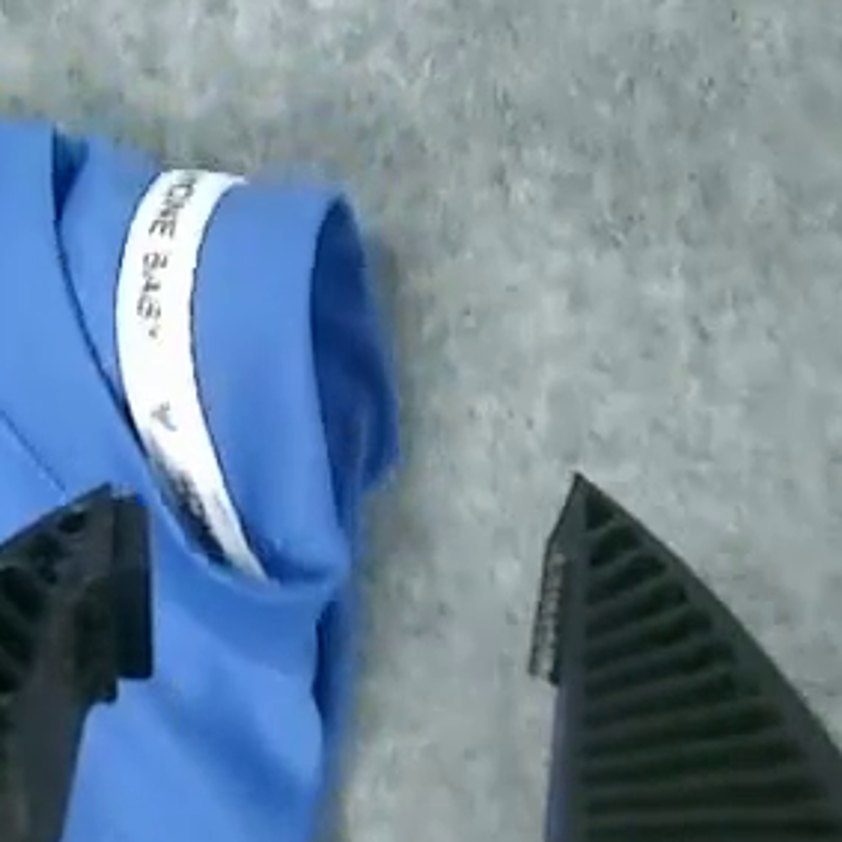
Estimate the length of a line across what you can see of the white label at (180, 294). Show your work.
Physical span ~ 5.2 cm
Edges: (174, 170), (193, 518)
Apparent span = sqrt((193 - 174)**2 + (518 - 170)**2) = 349 px
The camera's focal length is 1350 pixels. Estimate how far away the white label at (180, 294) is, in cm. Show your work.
Distance from the camera = focal length * physical span / apparent span = 1350 * 5.2 / 349 = 20.1 cm
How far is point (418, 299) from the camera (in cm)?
21.9
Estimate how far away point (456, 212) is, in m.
0.217
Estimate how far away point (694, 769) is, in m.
0.093
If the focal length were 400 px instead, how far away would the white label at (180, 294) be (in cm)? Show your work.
Distance from the camera = focal length * physical span / apparent span = 400 * 5.2 / 349 = 6.0 cm
